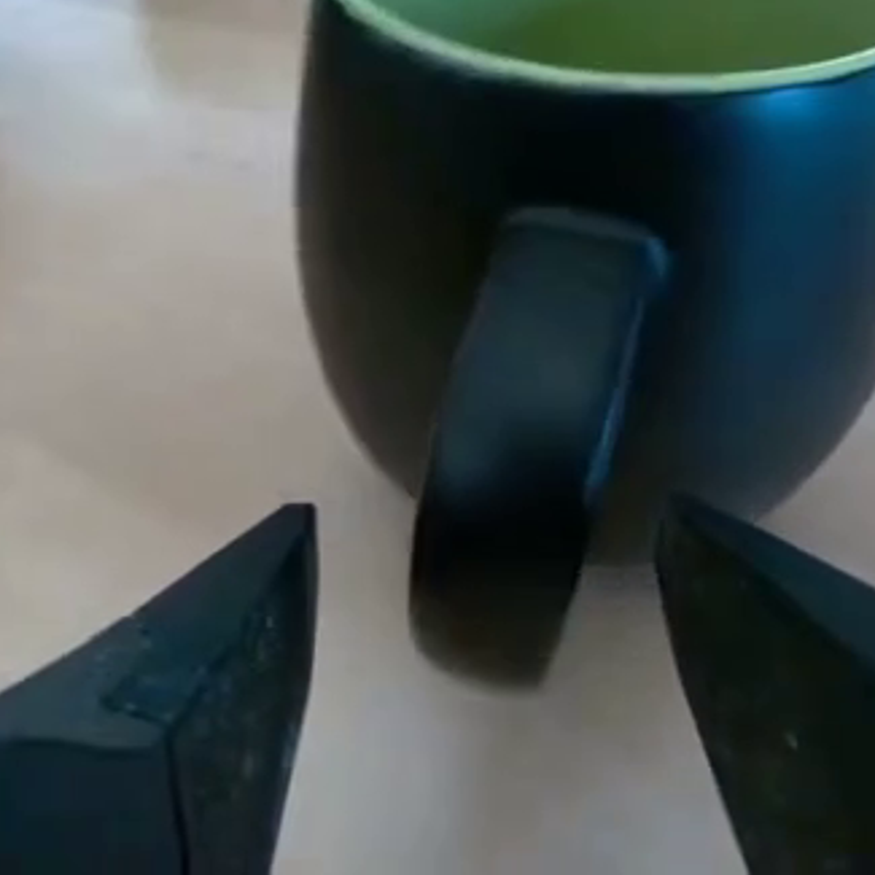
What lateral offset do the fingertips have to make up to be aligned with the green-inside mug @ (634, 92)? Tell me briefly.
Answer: Measured left/right from the fingertips, the green-inside mug @ (634, 92) sits 1.3 cm right.
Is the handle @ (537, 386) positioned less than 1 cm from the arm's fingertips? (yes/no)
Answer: No
